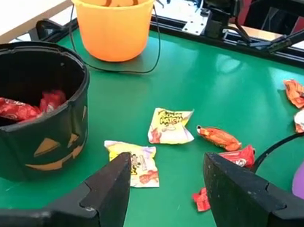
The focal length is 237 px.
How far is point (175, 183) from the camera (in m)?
0.340
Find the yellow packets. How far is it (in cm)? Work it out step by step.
Position in the image: (137, 164)
Edges: (131, 144), (131, 187)
Size in pixels = 187 - 144 = 43 px
Real size ≈ 6.3 cm
Depth = focal length * real size / size in pixels = 237 * 6.3 / 43 = 34.7 cm
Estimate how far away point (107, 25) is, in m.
0.456
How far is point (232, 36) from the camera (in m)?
0.633
